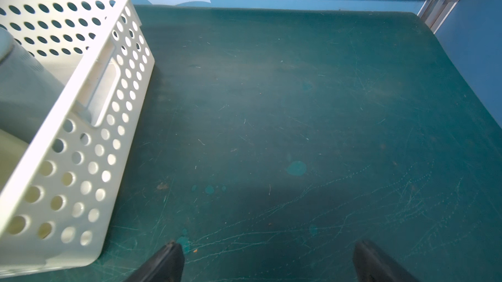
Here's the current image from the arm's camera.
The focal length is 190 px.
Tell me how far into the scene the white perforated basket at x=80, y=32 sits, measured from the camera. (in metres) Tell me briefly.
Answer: 0.235 m, roughly.
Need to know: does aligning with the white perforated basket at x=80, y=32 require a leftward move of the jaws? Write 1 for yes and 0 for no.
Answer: 1
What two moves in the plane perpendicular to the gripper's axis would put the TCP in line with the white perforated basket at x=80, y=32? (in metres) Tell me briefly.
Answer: Move 0.237 m to the left and 0.109 m up.
